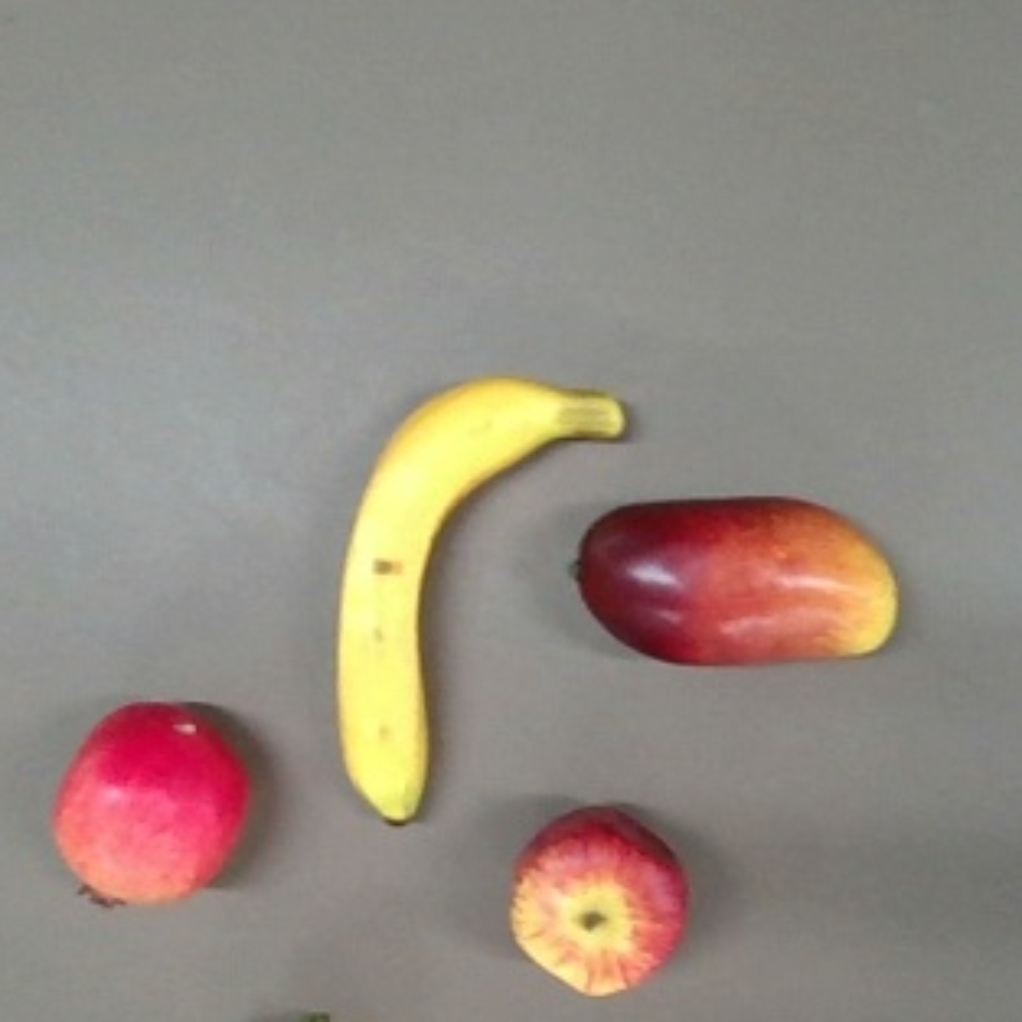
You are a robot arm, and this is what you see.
**Someone meant to say 'the right one' of the apple and the banana, as the camera sees them, but said 'the left one' by mistake. Which did they intend, the banana or the apple?**
the apple

**Suppose a calibration error shifted a marker from the banana to the apple. In which direction is the shift, right or left?**
right

